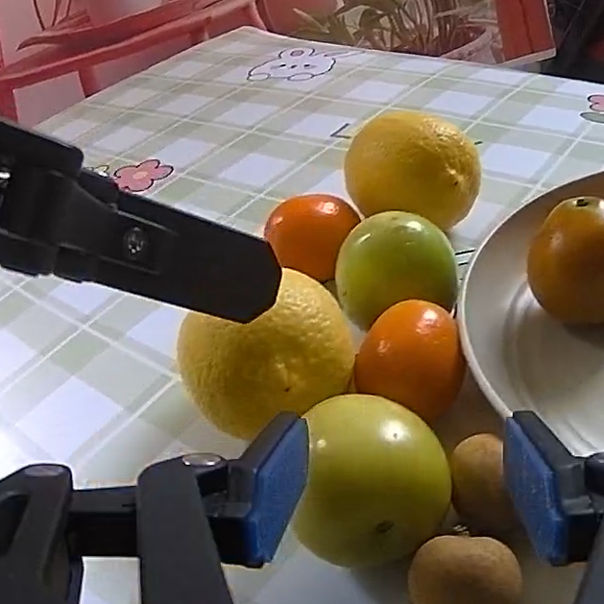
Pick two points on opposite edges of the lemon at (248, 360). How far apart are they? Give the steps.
Physical span: about 5.3 cm
Opposite edges: (187, 390), (344, 316)
Span in the image = sqrt((344 - 187)^2 + (390 - 316)^2) = 174 px
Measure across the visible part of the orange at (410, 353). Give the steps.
Physical span: about 3.2 cm
Opposite edges: (367, 335), (463, 376)
Span in the image = sqrt((463 - 367)^2 + (376 - 335)^2) = 104 px
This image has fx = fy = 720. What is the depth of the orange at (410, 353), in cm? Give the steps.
Distance = focal length * physical span / span in the image = 720 * 3.2 / 104 = 22.2 cm
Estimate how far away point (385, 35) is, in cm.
112.9
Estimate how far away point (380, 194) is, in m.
0.296
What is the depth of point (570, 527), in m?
0.091
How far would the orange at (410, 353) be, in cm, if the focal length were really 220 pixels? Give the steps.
Distance = focal length * physical span / span in the image = 220 * 3.2 / 104 = 6.8 cm
